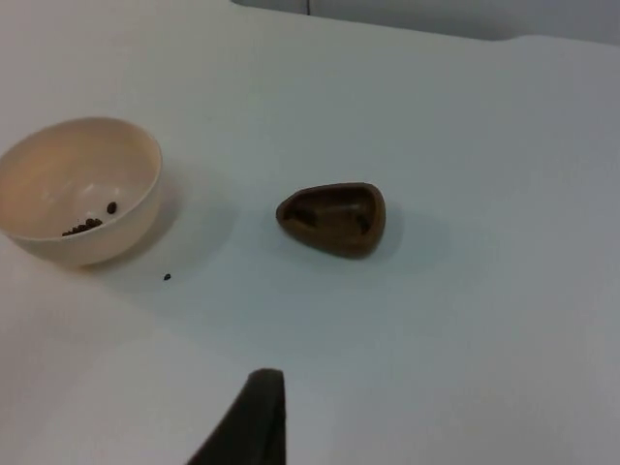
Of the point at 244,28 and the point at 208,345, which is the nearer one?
the point at 208,345

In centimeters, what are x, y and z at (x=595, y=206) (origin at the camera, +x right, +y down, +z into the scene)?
(25.1, -3.7, 52.2)

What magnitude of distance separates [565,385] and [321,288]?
0.19 metres

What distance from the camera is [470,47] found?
69.9 cm

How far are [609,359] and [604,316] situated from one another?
38mm

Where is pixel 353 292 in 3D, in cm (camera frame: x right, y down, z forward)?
(3.6, 3.5, 47.7)

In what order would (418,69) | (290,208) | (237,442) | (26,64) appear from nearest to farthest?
(237,442) → (290,208) → (418,69) → (26,64)

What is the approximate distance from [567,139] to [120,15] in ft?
1.92

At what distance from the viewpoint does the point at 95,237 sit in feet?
1.48

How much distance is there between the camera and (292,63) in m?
0.70

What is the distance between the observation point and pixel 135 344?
1.502ft

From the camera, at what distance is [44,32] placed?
30.78 inches

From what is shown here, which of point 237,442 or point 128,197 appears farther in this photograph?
point 128,197

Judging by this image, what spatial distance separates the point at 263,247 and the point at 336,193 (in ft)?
0.26

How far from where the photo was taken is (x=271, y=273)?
0.49 m

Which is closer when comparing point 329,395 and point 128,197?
point 329,395

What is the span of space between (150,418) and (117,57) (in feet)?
1.60

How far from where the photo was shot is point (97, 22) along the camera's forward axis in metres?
0.79

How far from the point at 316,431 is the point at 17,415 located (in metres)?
0.21

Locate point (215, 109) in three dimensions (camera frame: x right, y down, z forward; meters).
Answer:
(-0.102, -0.153, 0.649)

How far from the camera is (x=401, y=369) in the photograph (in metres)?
0.43

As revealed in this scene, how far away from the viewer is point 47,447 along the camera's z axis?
1.340 feet

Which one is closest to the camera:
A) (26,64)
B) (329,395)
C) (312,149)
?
(329,395)
